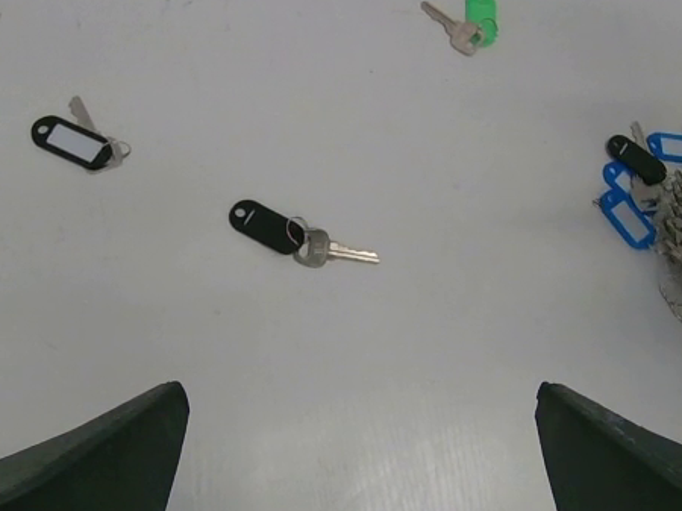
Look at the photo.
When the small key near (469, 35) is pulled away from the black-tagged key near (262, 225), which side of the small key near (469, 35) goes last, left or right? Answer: Left
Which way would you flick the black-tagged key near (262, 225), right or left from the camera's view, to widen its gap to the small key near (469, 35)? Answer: Left
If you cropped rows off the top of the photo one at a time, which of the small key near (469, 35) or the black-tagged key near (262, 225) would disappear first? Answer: The small key
